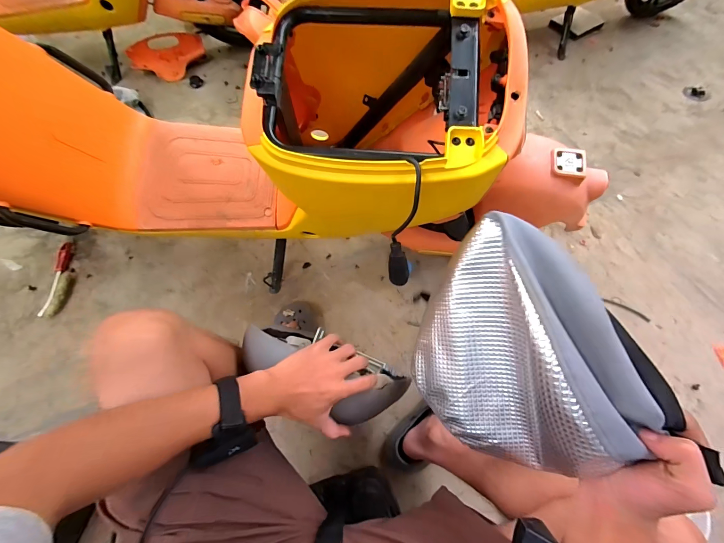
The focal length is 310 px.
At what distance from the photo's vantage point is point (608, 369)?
0.881ft

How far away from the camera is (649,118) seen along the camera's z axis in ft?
3.802

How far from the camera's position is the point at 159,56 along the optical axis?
1.253m

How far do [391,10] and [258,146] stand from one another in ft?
0.834

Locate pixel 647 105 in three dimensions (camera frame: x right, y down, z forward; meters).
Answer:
(1.080, -0.629, 1.192)

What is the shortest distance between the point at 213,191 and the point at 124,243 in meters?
0.409

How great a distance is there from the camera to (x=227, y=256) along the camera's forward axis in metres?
0.901

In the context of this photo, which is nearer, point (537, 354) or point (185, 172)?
point (537, 354)

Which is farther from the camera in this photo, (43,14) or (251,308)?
(43,14)

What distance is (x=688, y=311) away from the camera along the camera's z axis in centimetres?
83.8

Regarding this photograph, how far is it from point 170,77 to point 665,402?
168.9 centimetres

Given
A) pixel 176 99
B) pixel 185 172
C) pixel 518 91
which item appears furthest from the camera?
pixel 176 99

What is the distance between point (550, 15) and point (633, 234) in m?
1.121

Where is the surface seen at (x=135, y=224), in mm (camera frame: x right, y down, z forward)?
(-508, -105, 705)

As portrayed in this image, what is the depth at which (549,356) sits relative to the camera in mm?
270

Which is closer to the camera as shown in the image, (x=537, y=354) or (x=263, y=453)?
(x=537, y=354)

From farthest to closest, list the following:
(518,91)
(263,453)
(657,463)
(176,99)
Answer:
1. (176,99)
2. (263,453)
3. (518,91)
4. (657,463)

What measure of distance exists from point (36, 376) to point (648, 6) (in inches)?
99.53

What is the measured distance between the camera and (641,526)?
256 mm

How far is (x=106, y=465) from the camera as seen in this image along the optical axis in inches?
10.48

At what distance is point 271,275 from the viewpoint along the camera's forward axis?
0.865 m

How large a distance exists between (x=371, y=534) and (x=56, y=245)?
42.76 inches

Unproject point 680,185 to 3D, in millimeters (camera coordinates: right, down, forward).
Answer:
(1021, -277, 1009)
